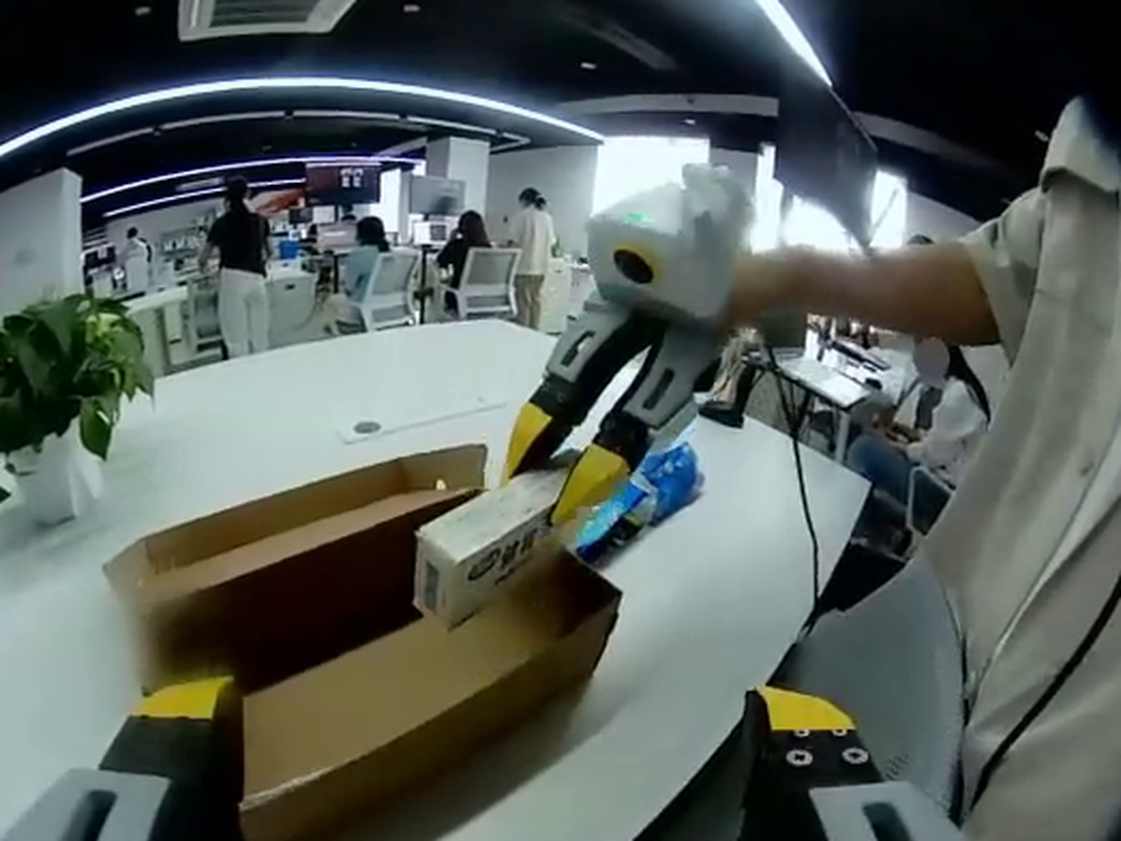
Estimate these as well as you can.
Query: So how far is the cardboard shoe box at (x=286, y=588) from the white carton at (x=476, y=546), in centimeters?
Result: Approx. 17.3 cm.
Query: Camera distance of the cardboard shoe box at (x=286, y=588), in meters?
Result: Approx. 0.290 m.
